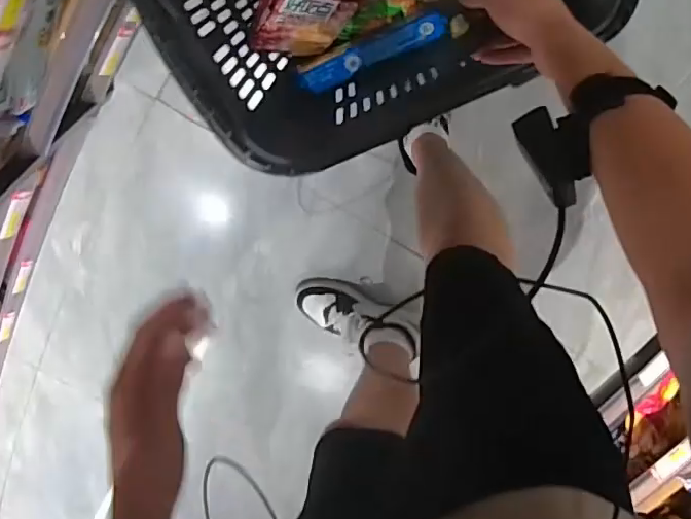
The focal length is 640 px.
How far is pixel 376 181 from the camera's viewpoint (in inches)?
47.13

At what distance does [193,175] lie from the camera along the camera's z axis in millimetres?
1229

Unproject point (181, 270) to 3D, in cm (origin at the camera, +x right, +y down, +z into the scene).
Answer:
(-35.5, 1.8, 133.5)

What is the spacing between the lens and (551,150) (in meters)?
0.420

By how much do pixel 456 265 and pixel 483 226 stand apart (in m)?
0.136

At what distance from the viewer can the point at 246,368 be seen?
143.6 cm

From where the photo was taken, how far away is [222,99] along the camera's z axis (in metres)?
0.708

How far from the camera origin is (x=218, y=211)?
1263 millimetres

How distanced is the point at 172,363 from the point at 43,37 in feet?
1.727

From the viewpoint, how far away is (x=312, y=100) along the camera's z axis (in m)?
0.800

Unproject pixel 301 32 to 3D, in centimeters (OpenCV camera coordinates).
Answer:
(-6.5, -30.7, 82.1)

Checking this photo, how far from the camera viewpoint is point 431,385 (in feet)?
1.995

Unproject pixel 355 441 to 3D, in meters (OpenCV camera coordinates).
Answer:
(0.009, 0.216, 0.739)

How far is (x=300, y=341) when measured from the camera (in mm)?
1373
